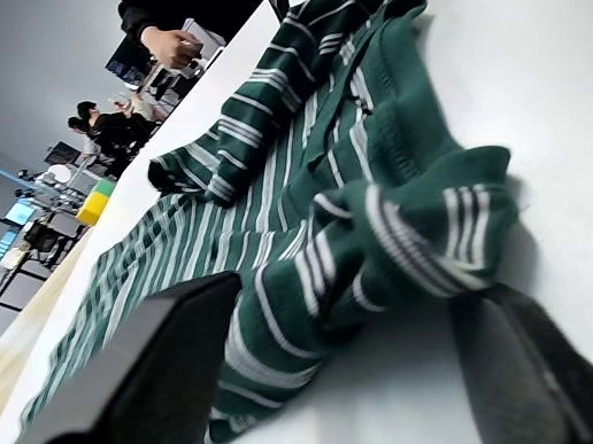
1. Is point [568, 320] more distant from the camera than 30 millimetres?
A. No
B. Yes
B
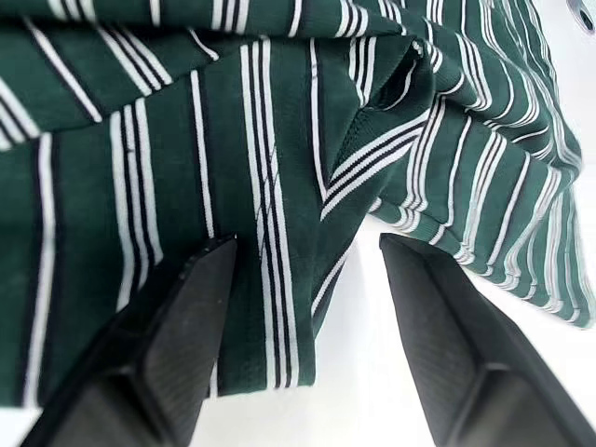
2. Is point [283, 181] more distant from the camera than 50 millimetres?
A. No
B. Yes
B
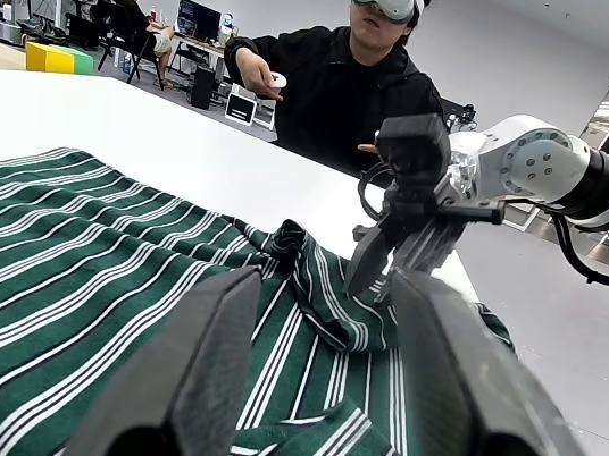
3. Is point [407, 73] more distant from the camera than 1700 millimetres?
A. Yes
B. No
B
